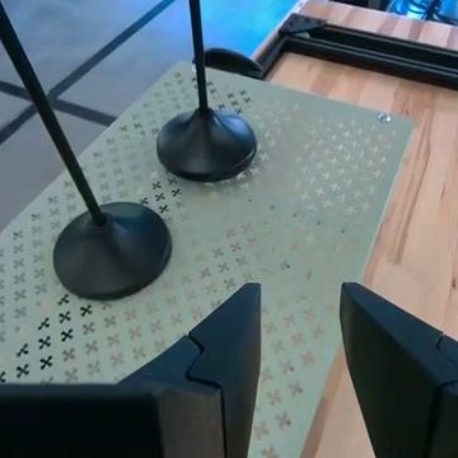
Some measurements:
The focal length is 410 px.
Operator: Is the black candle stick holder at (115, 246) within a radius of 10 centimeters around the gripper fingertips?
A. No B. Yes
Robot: A. No
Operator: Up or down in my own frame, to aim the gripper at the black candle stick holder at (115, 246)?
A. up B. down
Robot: B. down
